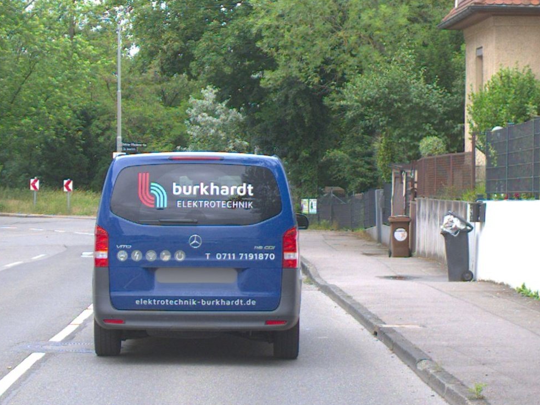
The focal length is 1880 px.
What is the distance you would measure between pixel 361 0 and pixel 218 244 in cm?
3567

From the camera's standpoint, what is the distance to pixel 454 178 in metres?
37.9

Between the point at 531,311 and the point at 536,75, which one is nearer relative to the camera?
the point at 531,311

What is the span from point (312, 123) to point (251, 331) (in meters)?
49.5

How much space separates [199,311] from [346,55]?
35.7 meters

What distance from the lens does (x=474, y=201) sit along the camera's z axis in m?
34.1

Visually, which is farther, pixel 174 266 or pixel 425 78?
pixel 425 78

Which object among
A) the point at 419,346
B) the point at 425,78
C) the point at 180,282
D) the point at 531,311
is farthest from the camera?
the point at 425,78

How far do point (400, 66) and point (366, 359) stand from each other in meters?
30.9

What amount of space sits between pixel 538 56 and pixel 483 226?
8032 millimetres

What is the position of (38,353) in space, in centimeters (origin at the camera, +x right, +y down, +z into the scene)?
(-216, 141, 1754)

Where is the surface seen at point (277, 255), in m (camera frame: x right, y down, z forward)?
(0.06, 0.45, 15.93)

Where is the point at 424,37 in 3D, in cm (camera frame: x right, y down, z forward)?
(406, -431, 4978)

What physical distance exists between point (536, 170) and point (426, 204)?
52.7 ft

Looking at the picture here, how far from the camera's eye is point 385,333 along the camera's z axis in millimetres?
20421

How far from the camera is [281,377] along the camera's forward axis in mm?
15709

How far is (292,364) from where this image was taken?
16813mm

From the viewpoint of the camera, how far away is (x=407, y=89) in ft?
152

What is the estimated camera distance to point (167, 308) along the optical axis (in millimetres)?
15937

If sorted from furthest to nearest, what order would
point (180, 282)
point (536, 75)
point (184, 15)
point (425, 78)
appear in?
point (184, 15), point (425, 78), point (536, 75), point (180, 282)

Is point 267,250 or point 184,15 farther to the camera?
point 184,15

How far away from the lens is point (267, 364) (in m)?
16.8

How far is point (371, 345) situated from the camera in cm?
1911
